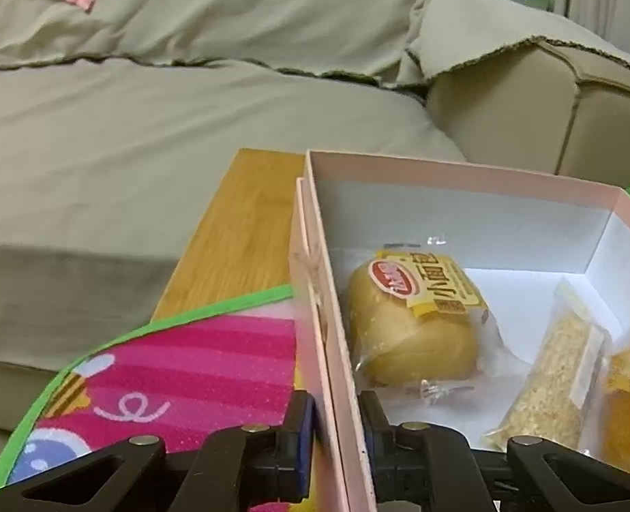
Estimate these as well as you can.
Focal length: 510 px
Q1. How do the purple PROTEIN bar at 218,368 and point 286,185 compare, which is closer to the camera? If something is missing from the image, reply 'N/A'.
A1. N/A

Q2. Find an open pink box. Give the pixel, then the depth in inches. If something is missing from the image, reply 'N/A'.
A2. 465,172, 9.8 inches

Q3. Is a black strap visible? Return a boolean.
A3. False

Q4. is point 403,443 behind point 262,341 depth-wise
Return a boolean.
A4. False

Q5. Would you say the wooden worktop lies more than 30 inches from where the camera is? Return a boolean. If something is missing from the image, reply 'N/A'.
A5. False

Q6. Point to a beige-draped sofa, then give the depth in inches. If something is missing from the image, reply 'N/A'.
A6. 90,138, 22.5 inches

